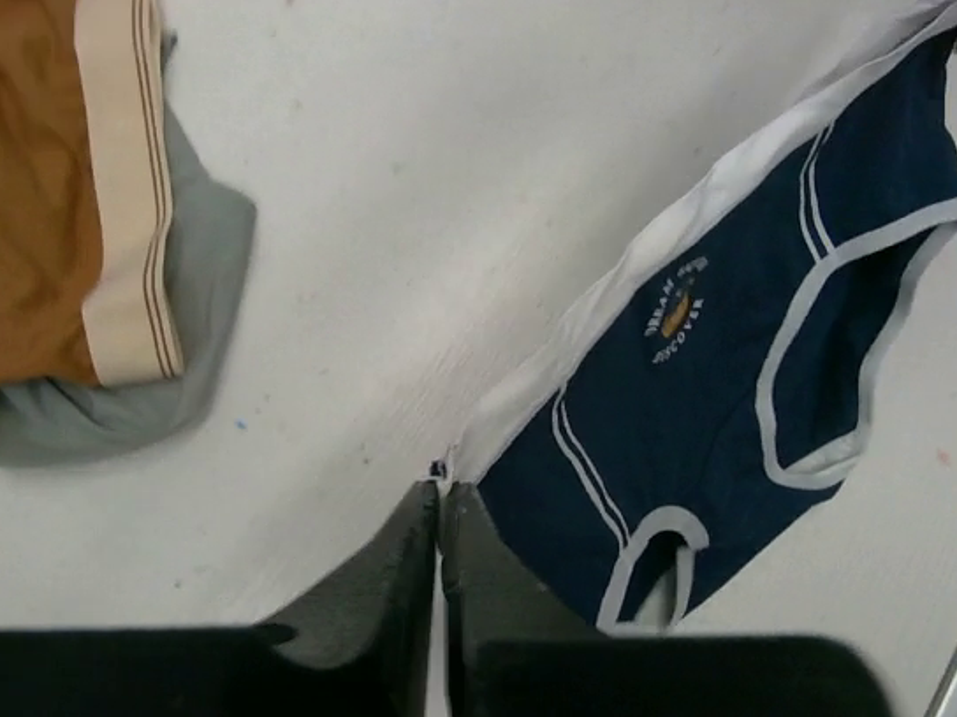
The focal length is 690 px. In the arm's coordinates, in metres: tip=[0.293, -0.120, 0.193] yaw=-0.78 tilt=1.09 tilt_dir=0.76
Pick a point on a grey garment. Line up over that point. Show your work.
Grey garment: pixel (201, 303)
Going straight down, the gripper lands at: (441, 523)
Gap right in the image ≈ -0.119 m
Gap up in the image ≈ 0.106 m
Image right, in the arm's axes = (cos(yaw), sin(yaw)) = (cos(-0.78), sin(-0.78)) = (0.711, -0.703)
Image up, in the arm's axes = (-sin(yaw), cos(yaw)) = (0.703, 0.711)
Move = gap right · image right + gap up · image up = -0.119 · (0.711, -0.703) + 0.106 · (0.703, 0.711) = (-0.010, 0.159) m
Target = tip + move = (0.293, -0.120) + (-0.010, 0.159) = (0.283, 0.039) m
Distance to move = √((-0.010)² + 0.159²) = 0.159 m
Lined up to begin with (within 0.02 m)? 0.159 ≥ 0.02, so no
